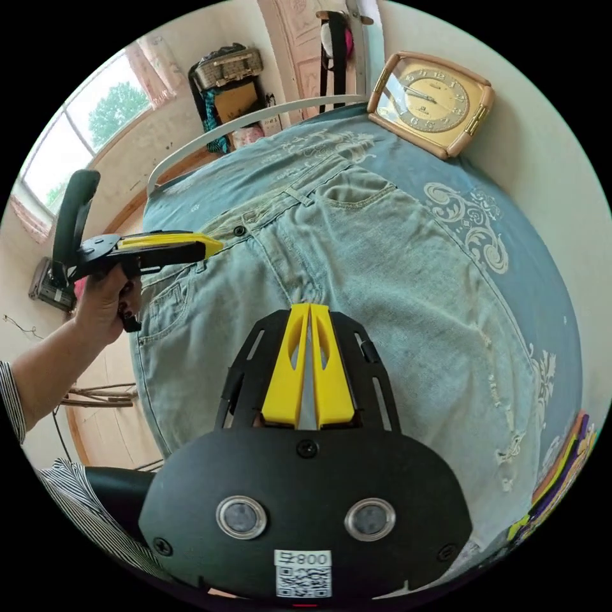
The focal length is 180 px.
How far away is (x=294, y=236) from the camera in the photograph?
24.9 centimetres

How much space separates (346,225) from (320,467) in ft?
0.90

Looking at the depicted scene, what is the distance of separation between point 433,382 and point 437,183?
0.42m

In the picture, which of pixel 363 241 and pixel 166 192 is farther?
pixel 166 192

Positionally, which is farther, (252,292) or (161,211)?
(161,211)

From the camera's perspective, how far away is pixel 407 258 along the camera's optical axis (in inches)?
9.02

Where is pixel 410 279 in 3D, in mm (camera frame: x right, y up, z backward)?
(141, 42, -221)

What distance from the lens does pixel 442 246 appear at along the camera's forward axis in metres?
0.23

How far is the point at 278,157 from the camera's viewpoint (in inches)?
14.15

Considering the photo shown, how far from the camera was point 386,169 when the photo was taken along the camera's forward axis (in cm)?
31.0

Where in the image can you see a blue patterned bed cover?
(510,229)

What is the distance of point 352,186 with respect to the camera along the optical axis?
0.27 m

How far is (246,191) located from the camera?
32.5cm

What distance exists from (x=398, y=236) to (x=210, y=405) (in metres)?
0.36

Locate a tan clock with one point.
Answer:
(432,102)

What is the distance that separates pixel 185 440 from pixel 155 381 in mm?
100

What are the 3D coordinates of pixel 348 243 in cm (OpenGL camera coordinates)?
(5.7, 9.4, -24.0)

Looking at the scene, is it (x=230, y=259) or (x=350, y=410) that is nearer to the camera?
(x=350, y=410)

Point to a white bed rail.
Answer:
[240,122]

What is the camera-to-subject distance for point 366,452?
0.141 ft
